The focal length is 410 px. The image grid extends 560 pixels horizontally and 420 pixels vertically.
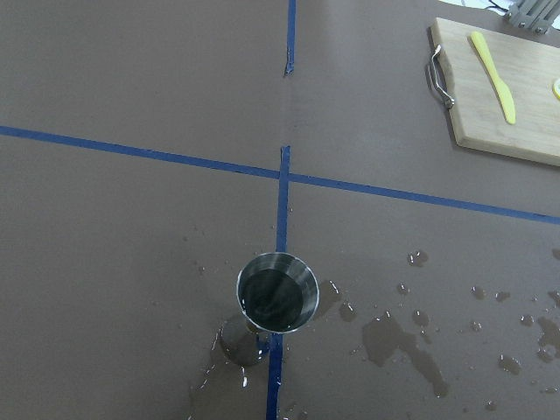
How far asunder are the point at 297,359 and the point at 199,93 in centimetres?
29.5

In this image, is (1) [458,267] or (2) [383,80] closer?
(1) [458,267]

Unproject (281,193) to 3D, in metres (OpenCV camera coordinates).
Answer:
(0.001, -0.018, 0.404)

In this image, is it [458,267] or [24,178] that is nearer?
[24,178]

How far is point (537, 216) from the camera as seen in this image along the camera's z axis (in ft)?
1.521

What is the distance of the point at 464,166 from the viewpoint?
18.87 inches

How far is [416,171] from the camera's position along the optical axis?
1.505ft

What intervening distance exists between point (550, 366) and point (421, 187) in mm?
207

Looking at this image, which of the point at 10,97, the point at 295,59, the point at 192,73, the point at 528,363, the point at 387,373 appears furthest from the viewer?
the point at 295,59

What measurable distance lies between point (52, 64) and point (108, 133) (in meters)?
0.109

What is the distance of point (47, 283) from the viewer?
0.314 m

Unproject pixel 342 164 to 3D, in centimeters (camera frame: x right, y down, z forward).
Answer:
(6.7, -5.2, 44.1)

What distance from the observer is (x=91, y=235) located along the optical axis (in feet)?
1.118

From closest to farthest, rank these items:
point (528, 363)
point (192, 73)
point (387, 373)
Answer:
point (387, 373) → point (528, 363) → point (192, 73)

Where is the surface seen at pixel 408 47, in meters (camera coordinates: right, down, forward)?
(0.181, -0.234, 0.577)

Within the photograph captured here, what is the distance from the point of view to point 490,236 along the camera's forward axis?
1.423ft

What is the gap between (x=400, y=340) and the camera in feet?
1.156

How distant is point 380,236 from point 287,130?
15.3 cm

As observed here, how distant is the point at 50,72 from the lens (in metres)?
0.418

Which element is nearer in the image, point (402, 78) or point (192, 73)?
point (192, 73)

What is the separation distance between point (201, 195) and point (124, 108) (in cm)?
12.8

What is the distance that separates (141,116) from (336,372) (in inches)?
12.05

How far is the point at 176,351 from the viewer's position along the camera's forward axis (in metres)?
0.309
